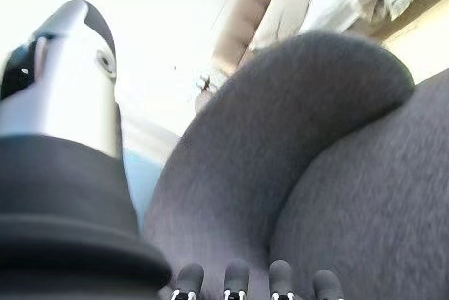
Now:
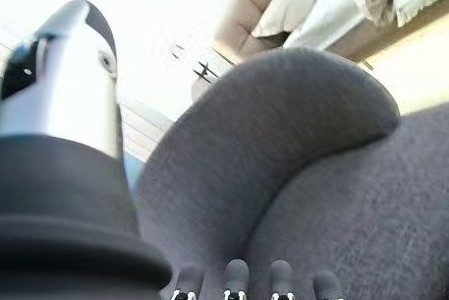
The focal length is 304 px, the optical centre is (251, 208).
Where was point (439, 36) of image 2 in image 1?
[433, 25]
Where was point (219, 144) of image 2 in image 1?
[236, 136]
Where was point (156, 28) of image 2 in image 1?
[158, 48]
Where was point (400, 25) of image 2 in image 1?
[393, 18]
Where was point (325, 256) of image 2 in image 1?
[360, 217]
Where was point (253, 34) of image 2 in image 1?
[250, 47]
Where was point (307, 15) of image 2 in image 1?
[299, 24]
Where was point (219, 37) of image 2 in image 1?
[218, 52]
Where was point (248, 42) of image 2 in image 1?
[244, 56]
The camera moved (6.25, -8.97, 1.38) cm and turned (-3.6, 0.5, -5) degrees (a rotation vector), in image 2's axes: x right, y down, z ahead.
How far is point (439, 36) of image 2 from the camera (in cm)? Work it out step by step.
In image 1: (433, 25)
Lens distortion: too large to triangulate
Estimated depth ≈ 126.7 cm
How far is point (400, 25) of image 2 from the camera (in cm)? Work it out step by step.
In image 1: (393, 18)
Lens distortion: too large to triangulate
Estimated depth ≈ 129.2 cm
